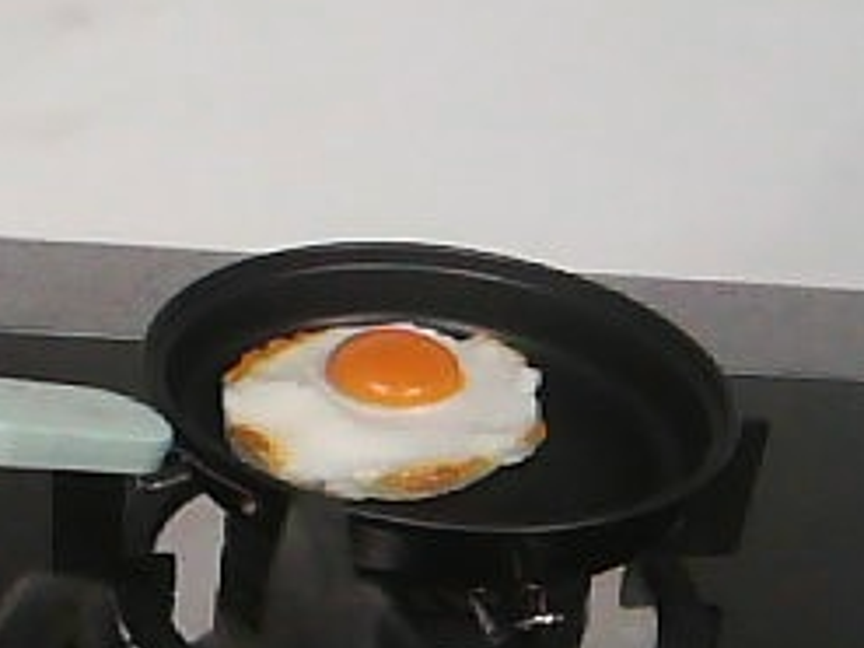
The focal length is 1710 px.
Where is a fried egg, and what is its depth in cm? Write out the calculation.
Location: (358, 408)
Edges: (225, 411), (536, 411)
Span in the image = 536 − 225 = 311 px
True span ≈ 9.1 cm
Distance = focal length × true span ÷ span in the image = 1710 × 9.1 ÷ 311 = 50.0 cm
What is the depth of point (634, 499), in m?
0.463
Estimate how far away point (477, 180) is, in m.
0.770
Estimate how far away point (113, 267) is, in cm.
75.2
